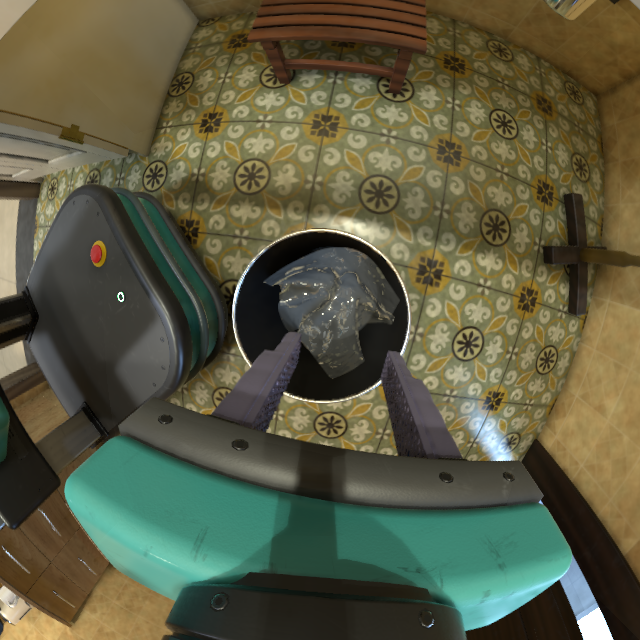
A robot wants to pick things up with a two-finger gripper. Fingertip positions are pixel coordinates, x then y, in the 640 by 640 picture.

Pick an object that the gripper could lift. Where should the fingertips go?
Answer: [[87, 252], [111, 253]]

